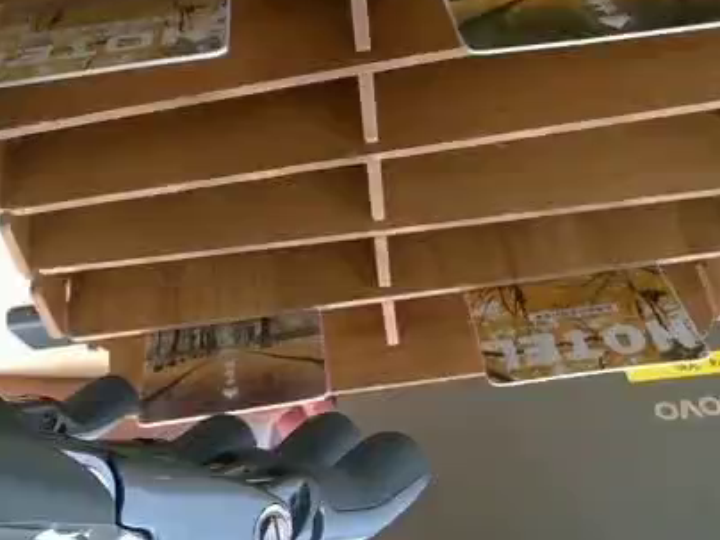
1. Does the gap between the lens and point (544, 171) exceed 10 cm?
yep
2. What distance separates the cards near (95, 32) from the camera in centimetres? Leave out the unit.
14.3
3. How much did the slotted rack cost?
The photo can't show what the rack cost, so I can't tell.
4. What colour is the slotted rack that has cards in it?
The slotted rack is brown.
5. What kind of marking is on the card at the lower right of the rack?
It has large pale lettering printed over a picture.
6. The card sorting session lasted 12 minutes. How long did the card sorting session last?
The card sorting session lasted 12 minutes.
